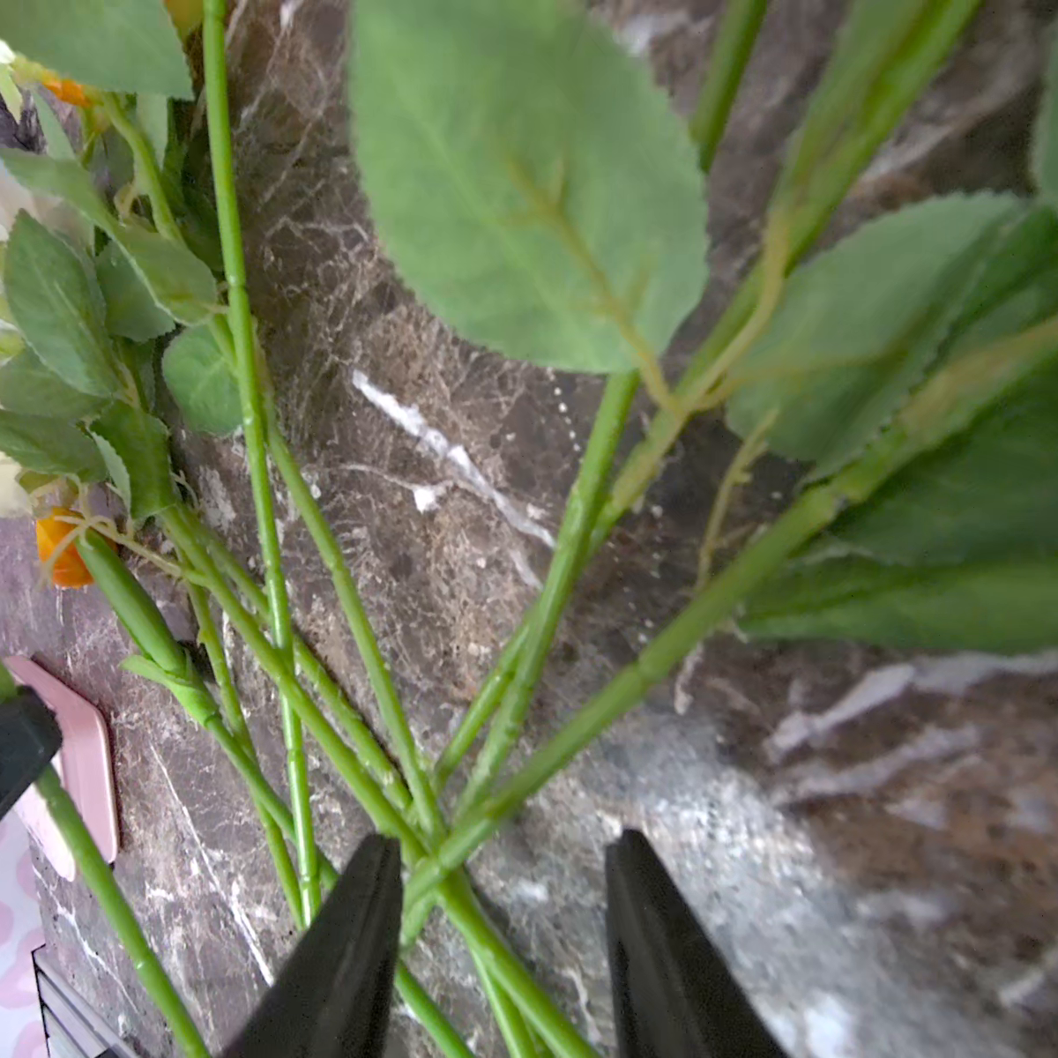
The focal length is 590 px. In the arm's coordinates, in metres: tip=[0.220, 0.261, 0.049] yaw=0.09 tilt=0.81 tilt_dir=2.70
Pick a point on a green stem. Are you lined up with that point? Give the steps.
Green stem: pixel (255, 424)
Where the gripper would land if lowered straight down: (623, 776)
Offset right in the image ~ -0.117 m
Offset up in the image ~ 0.073 m
Image right, in the arm's axes = (cos(yaw), sin(yaw)) = (cos(0.09), sin(0.09)) = (0.996, 0.090)
Image up, in the arm's axes = (-sin(yaw), cos(yaw)) = (-0.090, 0.996)
Move = offset right * image right + offset up * image up = -0.117 * (0.996, 0.090) + 0.073 * (-0.090, 0.996) = (-0.123, 0.062) m
Goal = tip + move = (0.220, 0.261) + (-0.123, 0.062) = (0.097, 0.323) m
Length of the move = sqrt((-0.123)**2 + 0.062**2) = 0.138 m
Lined up (within 0.02 m)? 0.138 >= 0.02, so no
